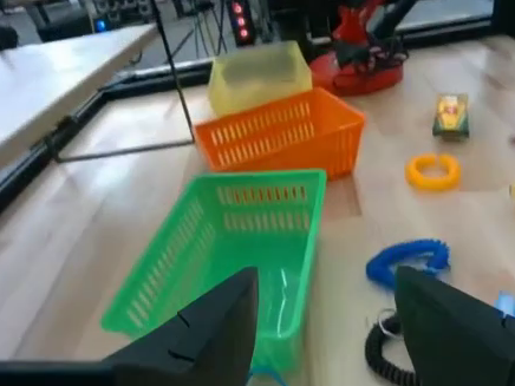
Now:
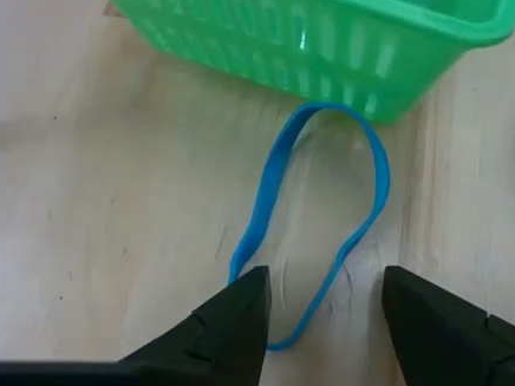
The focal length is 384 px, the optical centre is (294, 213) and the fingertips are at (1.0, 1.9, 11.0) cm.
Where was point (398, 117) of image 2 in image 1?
[293, 367]
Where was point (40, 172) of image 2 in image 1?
out of view
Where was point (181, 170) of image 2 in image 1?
out of view
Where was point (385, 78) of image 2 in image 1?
[272, 353]
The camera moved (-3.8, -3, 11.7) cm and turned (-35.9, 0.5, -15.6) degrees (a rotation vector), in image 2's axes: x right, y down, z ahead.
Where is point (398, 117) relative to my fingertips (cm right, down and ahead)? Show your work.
Same point in image 1: (293, 367)
Lens distortion: small
Without the rotation = (293, 367) rotated by (35.9, -0.5, 15.6) degrees = (283, 114)
Shift in x = 283 − 398 = -115 px
Pixels from centre = 283 − 294 = -11 px
Depth = (focal length × move right − pixels from centre × move ahead) / shift = (384 × (-3.8) − (-11) × 11.7) / (-115) = (-1459.2 − (-128.7)) / (-115) = -1330.5 / (-115) = 11.6 cm
Right of the camera = (x − centre x) × depth / focal length = (398 − 294) × 11.6 / 384 = 3.1 cm
Down from the camera = (y − centre y) × depth / focal length = (117 − 213) × 11.6 / 384 = -2.9 cm
From the fingertips = (right, down, depth) − fingertips = (3.1, -2.9, 11.6) − (1.0, 1.9, 11.0) = (2.1, -4.8, 0.6) cm
Would the fingertips close on that exact spot? no
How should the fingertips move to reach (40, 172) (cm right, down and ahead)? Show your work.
Same point in image 1: out of view, so can't triangulate
Depth ≈ 12.1 cm
Right of the camera = (x − centre x) × depth / focal length = (40 − 294) × 12.1 / 384 = -8.0 cm
Down from the camera = (y − centre y) × depth / focal length = (172 − 213) × 12.1 / 384 = -1.3 cm
From the fingertips = (right, down, depth) − fingertips = (-8.0, -1.3, 12.1) − (1.0, 1.9, 11.0) = (-9.0, -3.2, 1.1) cm
Would the fingertips close on that exact spot? no
